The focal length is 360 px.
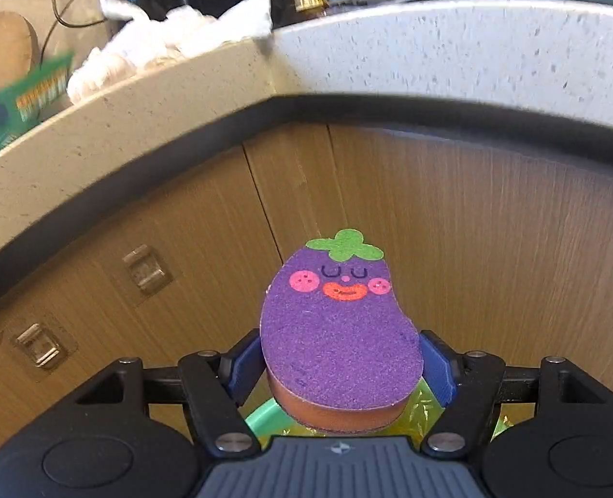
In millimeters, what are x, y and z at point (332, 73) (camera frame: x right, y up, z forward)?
(14, 110, 208)

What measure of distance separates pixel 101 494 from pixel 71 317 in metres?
0.231

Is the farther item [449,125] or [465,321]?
[465,321]

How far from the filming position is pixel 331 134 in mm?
263

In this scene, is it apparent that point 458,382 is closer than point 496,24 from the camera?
Yes

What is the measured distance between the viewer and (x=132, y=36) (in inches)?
10.75

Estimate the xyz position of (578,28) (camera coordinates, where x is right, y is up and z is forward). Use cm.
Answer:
(10.5, 9.0, 9.2)

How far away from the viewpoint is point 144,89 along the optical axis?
199mm

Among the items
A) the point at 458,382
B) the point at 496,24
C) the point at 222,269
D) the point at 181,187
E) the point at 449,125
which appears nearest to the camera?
the point at 458,382

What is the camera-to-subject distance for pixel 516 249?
19.2 centimetres

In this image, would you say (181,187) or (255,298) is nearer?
(181,187)

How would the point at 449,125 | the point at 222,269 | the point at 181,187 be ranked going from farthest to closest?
the point at 222,269 → the point at 181,187 → the point at 449,125

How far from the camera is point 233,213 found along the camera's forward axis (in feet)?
0.947

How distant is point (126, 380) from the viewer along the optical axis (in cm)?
7.8

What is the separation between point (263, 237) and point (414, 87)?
187 millimetres

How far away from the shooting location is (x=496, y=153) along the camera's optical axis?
0.551 feet

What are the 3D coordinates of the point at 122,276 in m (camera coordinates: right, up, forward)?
(-0.137, -0.020, 0.243)

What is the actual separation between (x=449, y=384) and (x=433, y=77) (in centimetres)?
14.5

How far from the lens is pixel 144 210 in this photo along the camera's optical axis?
24.0 centimetres

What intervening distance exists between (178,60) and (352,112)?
12.6 centimetres

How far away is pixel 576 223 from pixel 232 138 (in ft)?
0.791

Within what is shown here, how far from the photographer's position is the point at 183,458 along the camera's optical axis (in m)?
0.053

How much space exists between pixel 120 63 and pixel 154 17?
0.257 meters
